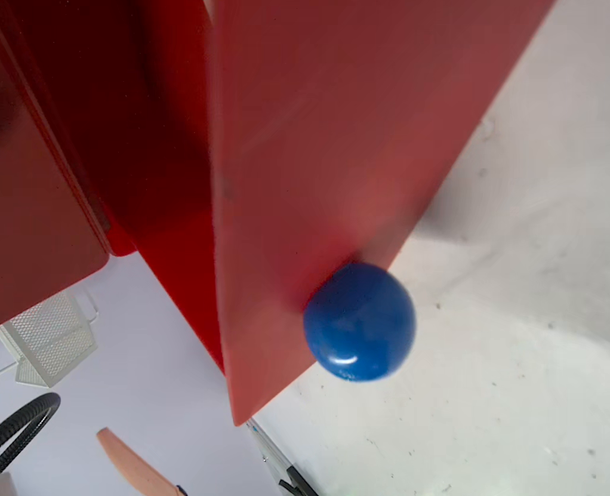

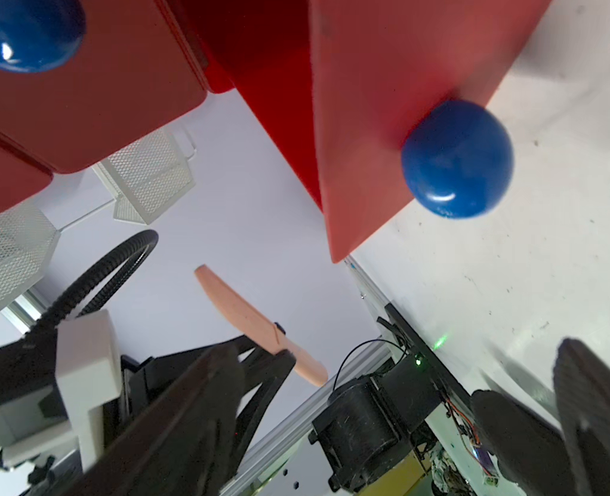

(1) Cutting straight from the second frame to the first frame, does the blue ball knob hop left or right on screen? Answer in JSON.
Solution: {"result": "left"}
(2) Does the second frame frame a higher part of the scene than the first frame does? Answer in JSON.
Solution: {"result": "no"}
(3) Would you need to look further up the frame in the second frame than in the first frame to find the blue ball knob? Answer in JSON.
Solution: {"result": "yes"}
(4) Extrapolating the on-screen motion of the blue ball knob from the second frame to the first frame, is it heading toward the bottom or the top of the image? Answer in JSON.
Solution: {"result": "the bottom"}
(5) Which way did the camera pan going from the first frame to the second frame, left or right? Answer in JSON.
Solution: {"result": "left"}
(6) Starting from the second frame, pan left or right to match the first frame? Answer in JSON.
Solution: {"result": "right"}
